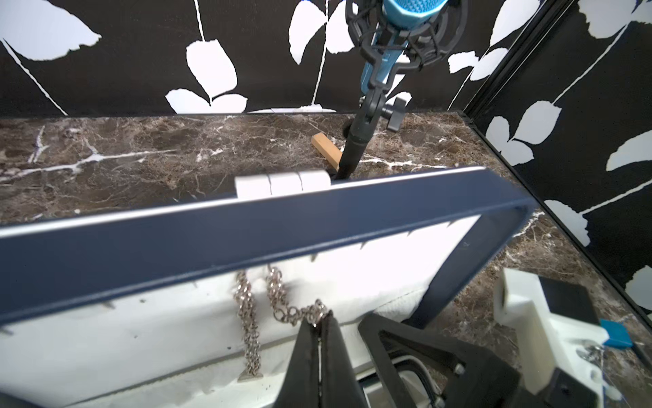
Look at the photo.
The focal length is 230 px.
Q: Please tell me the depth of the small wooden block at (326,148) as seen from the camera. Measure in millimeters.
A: 407 millimeters or so.
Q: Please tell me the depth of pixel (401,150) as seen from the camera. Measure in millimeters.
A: Pixel (401,150) sits about 469 millimeters away.
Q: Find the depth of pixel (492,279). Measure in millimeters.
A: 338 millimeters or so.
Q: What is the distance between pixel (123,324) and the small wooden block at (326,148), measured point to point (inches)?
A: Approximately 13.9 inches.
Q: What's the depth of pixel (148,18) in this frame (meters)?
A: The depth is 0.326 meters.
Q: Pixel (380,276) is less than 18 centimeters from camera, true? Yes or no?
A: Yes
